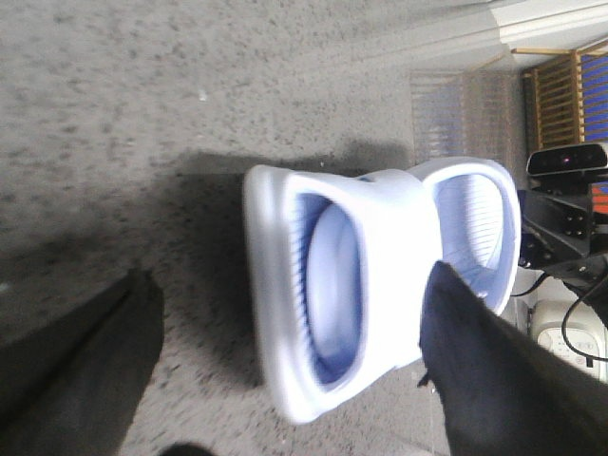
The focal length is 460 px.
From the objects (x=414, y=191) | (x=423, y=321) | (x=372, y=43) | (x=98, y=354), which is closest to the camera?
(x=98, y=354)

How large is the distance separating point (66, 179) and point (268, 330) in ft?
0.26

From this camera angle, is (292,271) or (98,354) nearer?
(98,354)

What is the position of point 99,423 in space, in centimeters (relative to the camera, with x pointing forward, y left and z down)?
(8.0, 3.5, 3.7)

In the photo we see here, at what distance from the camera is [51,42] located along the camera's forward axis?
0.13 meters

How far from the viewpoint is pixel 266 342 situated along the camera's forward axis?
161 mm

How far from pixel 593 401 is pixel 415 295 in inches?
5.18

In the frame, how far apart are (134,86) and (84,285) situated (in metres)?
0.06

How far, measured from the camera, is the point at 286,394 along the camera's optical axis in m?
0.16

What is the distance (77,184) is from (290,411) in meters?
0.10

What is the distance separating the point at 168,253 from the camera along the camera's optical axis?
16.0 cm

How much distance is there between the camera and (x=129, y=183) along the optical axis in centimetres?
14.8

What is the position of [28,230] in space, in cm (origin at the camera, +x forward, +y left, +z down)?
(12.0, 7.0, 0.6)

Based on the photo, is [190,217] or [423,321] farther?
[190,217]

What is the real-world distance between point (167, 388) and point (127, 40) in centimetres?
11.4

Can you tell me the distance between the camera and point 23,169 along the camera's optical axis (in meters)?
0.12

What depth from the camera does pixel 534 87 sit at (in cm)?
136.5

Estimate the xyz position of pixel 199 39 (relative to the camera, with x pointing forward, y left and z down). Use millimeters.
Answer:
(180, 40, -64)

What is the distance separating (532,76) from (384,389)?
1.31 m

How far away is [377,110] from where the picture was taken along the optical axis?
344 millimetres

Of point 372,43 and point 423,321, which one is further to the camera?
point 372,43

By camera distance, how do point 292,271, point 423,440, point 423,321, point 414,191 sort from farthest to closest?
point 423,440 → point 414,191 → point 292,271 → point 423,321

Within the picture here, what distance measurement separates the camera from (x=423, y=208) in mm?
206
